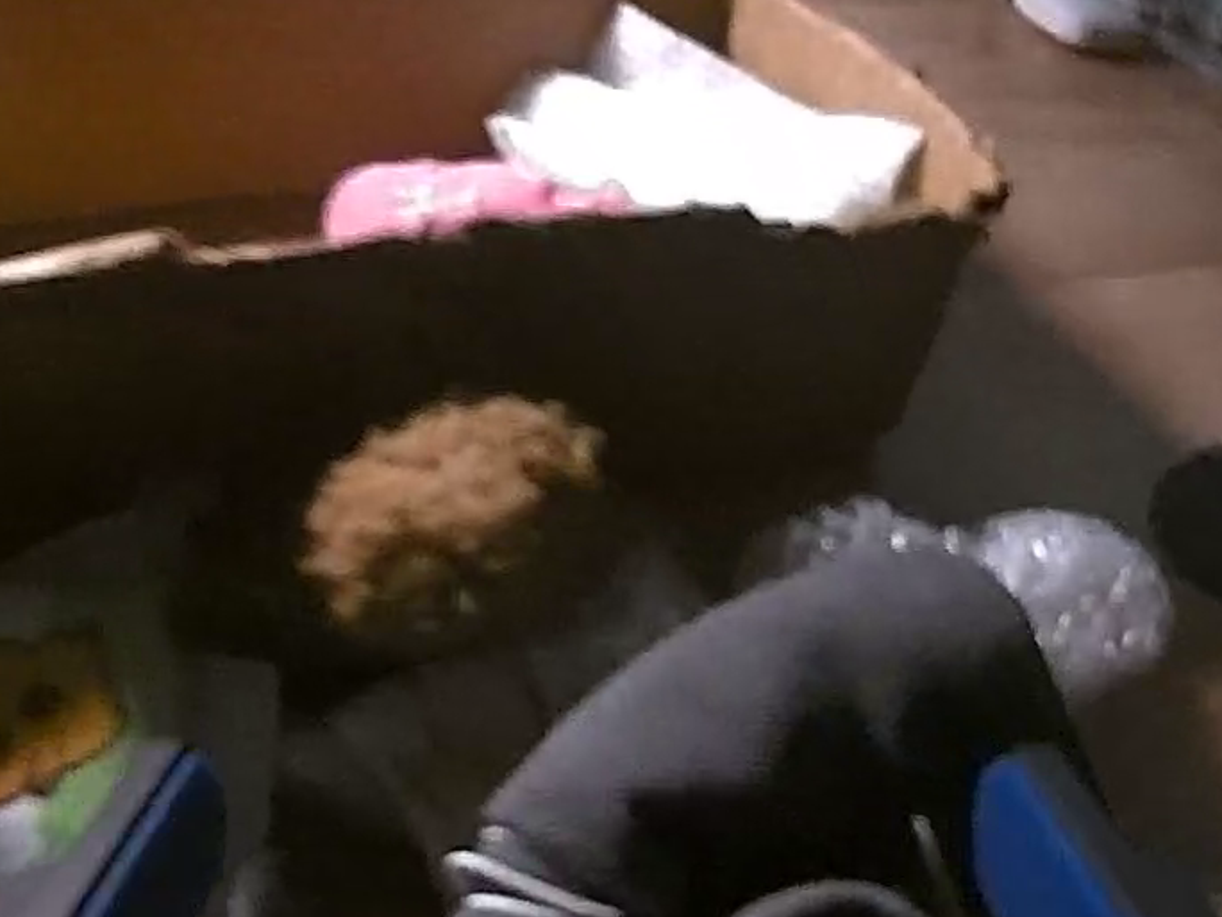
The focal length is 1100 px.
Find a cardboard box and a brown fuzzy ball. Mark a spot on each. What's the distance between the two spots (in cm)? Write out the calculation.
Cardboard box: at (97, 249), depth ~ 13.1 cm
Brown fuzzy ball: at (465, 522), depth ~ 12.7 cm
Difference in the image plane ~ 6.1 cm
Depth difference = 13.1 - 12.7 = 0.4 cm
Straight-line distance = sqrt(difference in the image plane**2 + depth difference**2) = sqrt(6.1**2 + 0.4**2) = 6.1 cm
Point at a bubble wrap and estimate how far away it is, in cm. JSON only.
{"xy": [1090, 587], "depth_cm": 16.2}
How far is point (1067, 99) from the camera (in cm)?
40.3
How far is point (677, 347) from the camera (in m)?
0.19
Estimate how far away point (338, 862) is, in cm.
15.4
